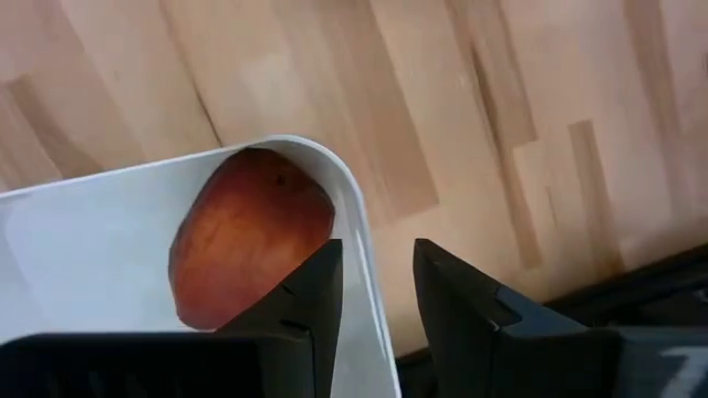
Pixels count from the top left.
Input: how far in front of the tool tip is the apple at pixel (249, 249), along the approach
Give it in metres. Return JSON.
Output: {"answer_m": 0.033}
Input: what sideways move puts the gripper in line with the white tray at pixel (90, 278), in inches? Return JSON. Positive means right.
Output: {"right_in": -6.4}
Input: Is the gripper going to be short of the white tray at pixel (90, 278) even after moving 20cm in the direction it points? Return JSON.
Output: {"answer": false}
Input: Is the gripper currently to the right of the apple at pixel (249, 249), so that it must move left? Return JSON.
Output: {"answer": true}
